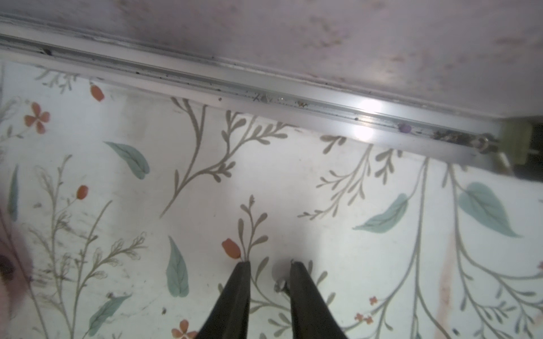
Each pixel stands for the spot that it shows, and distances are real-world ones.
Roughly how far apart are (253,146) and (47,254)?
0.13 metres

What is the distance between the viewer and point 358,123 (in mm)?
138

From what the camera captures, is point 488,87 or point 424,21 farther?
point 488,87

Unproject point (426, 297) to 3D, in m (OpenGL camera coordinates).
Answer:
(0.079, -0.062, -0.095)

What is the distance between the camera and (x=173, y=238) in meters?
0.10

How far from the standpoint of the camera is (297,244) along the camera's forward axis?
96 mm

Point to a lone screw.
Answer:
[280, 284]

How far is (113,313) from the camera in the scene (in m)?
0.11

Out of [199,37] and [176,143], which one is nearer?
[176,143]

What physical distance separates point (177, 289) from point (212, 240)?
0.03m

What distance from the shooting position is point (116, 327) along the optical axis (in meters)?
0.11

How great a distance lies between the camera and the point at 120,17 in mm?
115

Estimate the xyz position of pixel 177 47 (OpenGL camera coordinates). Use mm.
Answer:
(-66, 80, -137)

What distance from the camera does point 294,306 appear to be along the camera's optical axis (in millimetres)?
86

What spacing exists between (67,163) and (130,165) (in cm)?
3.5

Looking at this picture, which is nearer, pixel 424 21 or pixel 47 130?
pixel 424 21

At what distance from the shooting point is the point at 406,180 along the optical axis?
0.298 ft

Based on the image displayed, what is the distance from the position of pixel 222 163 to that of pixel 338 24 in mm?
78
